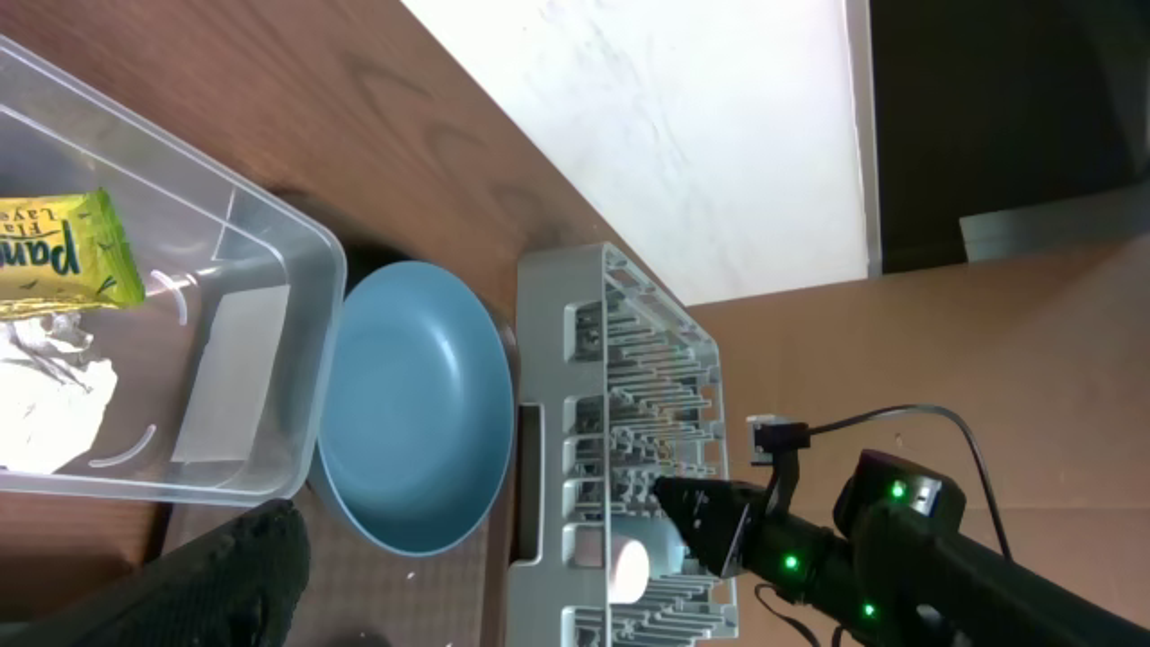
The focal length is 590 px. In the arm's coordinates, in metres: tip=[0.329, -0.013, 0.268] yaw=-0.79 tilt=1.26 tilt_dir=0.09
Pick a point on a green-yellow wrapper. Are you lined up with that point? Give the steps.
Green-yellow wrapper: at (65, 257)
Going straight down, the gripper lands: left of the picture
Gap right in the picture ≈ 0.004 m
Gap up in the picture ≈ 0.102 m
Picture right, in the arm's axes = (cos(yaw), sin(yaw)) = (cos(-0.79), sin(-0.79)) = (0.704, -0.710)
Picture up, in the arm's axes = (-sin(yaw), cos(yaw)) = (0.710, 0.704)
Move = gap right × picture right + gap up × picture up = 0.004 × (0.704, -0.710) + 0.102 × (0.710, 0.704) = (0.075, 0.069) m
New position = tip + move = (0.329, -0.013) + (0.075, 0.069) = (0.404, 0.056) m
Length of the move = √(0.075² + 0.069²) = 0.102 m
Lined up (within 0.02 m)? 0.102 ≥ 0.02, so no
